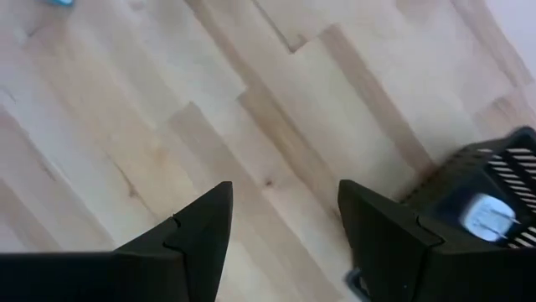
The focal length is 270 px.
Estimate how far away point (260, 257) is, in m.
0.24
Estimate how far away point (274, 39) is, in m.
0.22
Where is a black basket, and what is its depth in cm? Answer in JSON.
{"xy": [494, 171], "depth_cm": 22.0}
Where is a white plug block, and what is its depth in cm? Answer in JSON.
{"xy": [485, 219], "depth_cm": 19.4}
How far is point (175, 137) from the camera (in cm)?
23.3
